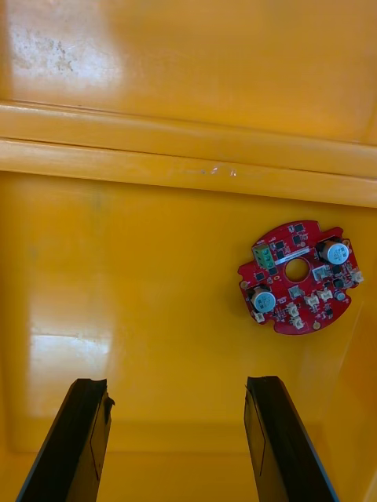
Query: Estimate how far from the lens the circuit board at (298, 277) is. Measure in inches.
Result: 9.4 in.
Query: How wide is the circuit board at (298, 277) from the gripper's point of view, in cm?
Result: The circuit board at (298, 277): about 8.9 cm.
